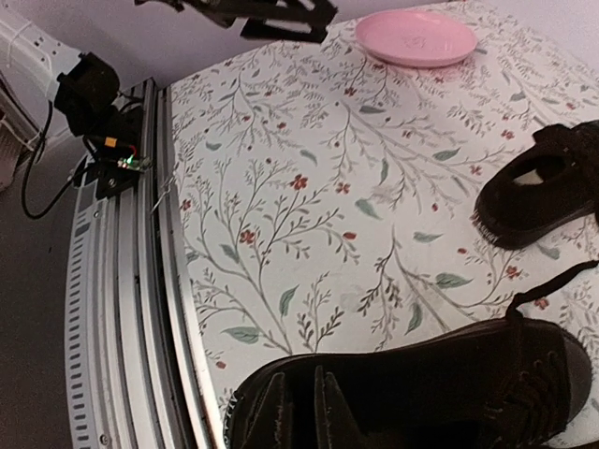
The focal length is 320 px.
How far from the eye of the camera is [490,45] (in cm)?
41.6

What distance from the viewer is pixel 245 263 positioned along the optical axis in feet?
0.935

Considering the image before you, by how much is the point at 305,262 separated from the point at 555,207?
0.739ft

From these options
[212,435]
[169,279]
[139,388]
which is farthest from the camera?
[169,279]

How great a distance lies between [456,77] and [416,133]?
0.472 ft

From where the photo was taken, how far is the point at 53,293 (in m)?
0.309

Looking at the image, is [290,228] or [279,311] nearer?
[279,311]

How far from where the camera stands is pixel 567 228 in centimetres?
23.3

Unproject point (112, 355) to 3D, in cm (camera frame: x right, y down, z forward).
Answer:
(-18.2, 12.9, 25.4)

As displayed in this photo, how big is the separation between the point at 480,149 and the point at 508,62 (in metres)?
0.231

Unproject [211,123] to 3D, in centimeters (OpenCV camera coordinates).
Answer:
(-12.2, -13.7, 41.4)

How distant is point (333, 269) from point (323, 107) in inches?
8.73

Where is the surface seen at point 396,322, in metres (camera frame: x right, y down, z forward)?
(0.073, 0.076, 0.230)

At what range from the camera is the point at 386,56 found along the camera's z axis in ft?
1.306

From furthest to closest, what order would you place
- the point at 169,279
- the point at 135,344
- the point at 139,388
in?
the point at 169,279 > the point at 135,344 > the point at 139,388

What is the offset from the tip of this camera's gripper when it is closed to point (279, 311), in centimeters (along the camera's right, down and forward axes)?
(-1.9, 2.1, 16.1)

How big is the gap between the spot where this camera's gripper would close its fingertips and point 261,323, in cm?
16.5

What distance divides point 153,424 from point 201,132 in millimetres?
352

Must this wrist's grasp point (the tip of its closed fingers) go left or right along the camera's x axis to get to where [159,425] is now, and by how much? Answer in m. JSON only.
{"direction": "left", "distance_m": 0.121}

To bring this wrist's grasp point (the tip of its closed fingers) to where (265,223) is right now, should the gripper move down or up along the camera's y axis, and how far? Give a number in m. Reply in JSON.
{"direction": "up", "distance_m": 0.052}

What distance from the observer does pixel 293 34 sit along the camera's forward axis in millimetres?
262

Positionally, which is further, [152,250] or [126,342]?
[152,250]

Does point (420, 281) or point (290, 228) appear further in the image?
point (290, 228)

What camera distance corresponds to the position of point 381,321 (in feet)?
0.765

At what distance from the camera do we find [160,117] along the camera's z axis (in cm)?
45.9

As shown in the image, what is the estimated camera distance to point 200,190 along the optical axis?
0.347 meters

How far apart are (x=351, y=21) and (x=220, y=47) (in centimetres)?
26.3
